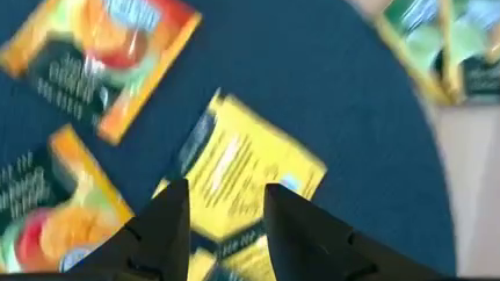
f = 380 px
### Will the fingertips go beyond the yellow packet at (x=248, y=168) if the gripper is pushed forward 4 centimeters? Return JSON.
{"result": false}

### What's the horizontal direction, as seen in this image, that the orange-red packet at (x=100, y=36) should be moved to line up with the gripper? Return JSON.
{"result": "right"}

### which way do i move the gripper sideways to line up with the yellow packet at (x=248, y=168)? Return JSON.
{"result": "right"}

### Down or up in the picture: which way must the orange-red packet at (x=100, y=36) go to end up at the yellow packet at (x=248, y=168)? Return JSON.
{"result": "down"}

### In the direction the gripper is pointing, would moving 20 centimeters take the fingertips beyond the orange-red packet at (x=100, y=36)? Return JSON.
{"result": true}

